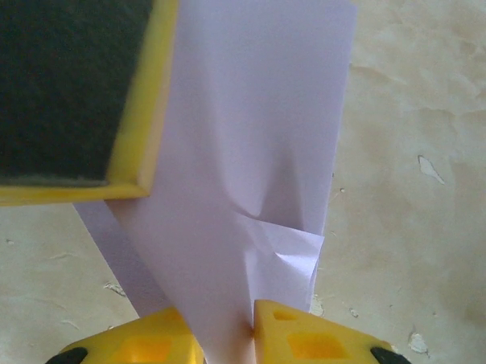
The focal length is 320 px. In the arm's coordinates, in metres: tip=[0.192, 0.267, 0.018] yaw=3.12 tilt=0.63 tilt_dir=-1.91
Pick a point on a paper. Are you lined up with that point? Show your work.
Paper: at (225, 229)
Spot straight below the gripper: (230, 315)
Gap right in the image ≈ 0.000 m
Gap up in the image ≈ 0.026 m
Image right, in the arm's axes = (cos(yaw), sin(yaw)) = (cos(3.12), sin(3.12)) = (-1.000, 0.022)
Image up, in the arm's axes = (-sin(yaw), cos(yaw)) = (-0.022, -1.000)
Move = gap right × image right + gap up × image up = 0.000 × (-1.000, 0.022) + 0.026 × (-0.022, -1.000) = (-0.001, -0.026) m
Goal = tip + move = (0.192, 0.267) + (-0.001, -0.026) = (0.191, 0.241) m
Distance to move = √((-0.001)² + (-0.026)²) = 0.026 m
Lined up (within 0.02 m)? 0.026 ≥ 0.02, so no
